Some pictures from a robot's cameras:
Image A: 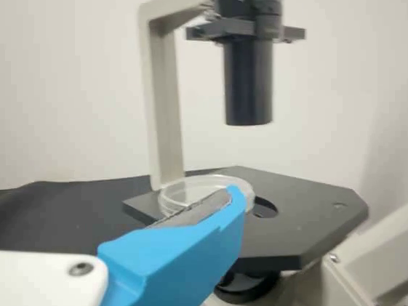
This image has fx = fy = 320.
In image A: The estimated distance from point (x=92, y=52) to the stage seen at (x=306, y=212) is 85.5 centimetres.
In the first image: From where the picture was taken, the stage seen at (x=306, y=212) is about 29.6 centimetres away.
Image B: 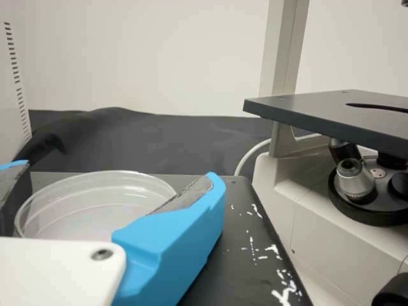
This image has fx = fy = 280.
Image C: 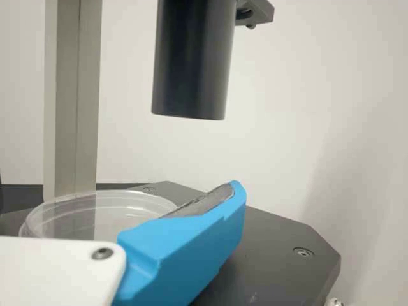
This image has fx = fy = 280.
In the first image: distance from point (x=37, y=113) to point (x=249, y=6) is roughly 94.6 centimetres
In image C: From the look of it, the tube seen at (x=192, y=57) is 14.9 centimetres from the camera.
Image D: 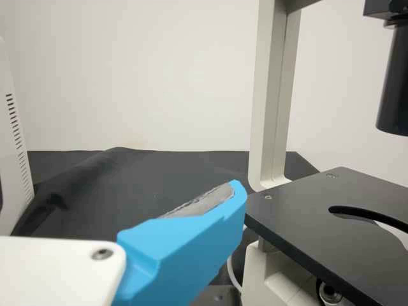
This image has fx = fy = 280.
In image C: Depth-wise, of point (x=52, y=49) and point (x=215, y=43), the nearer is point (x=215, y=43).
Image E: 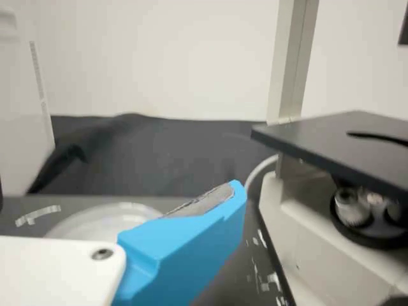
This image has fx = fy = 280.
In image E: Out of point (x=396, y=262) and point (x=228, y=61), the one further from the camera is point (x=228, y=61).
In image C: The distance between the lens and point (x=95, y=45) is 26.3 centimetres.
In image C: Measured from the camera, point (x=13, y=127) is 83.2 centimetres away.
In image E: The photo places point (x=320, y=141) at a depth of 26.7 centimetres.
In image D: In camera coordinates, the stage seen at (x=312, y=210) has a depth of 27.2 centimetres.
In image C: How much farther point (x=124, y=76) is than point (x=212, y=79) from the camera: 46.9 centimetres.
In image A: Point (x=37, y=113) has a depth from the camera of 101.6 centimetres.
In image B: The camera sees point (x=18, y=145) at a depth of 57.2 centimetres.
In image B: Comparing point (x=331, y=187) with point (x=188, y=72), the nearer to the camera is point (x=331, y=187).
